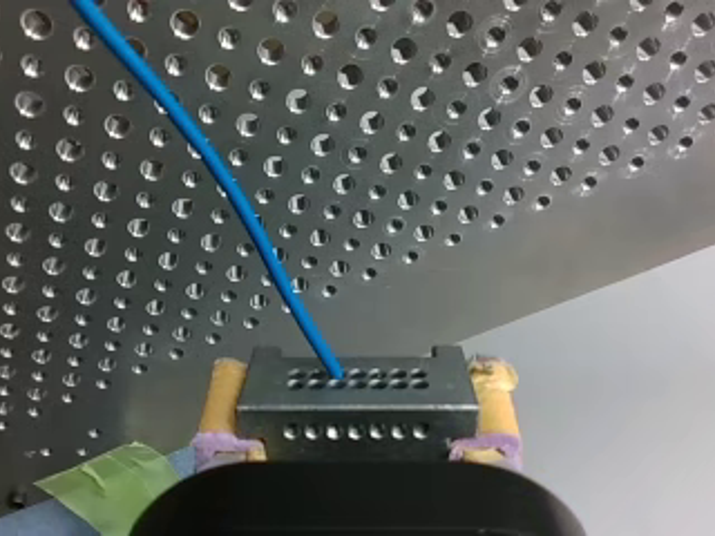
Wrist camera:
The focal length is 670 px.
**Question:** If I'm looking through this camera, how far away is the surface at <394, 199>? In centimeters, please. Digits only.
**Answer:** 27.4

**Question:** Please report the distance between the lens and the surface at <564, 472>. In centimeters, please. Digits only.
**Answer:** 68.9

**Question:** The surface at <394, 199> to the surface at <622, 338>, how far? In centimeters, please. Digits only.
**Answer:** 41.3

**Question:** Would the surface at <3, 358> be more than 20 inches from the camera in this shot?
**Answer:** no

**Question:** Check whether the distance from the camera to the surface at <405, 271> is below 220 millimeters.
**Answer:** no

